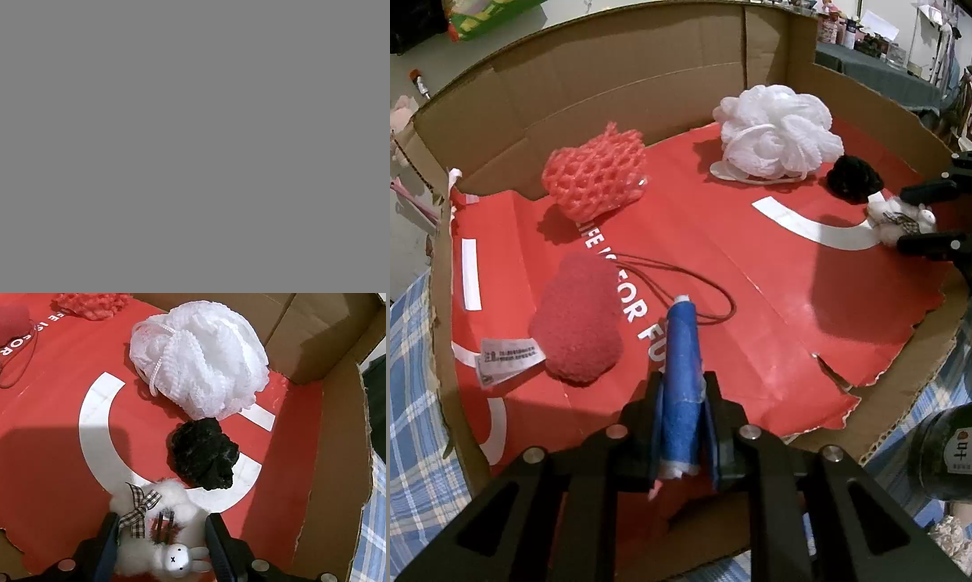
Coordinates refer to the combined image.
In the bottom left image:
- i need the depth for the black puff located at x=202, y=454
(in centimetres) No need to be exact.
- 13 cm.
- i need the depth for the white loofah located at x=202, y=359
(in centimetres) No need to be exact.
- 13 cm.
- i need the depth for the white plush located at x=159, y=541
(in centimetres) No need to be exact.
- 11 cm.
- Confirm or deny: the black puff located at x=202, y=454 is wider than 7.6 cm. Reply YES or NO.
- NO.
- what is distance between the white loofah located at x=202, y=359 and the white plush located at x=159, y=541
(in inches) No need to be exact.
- 4 in.
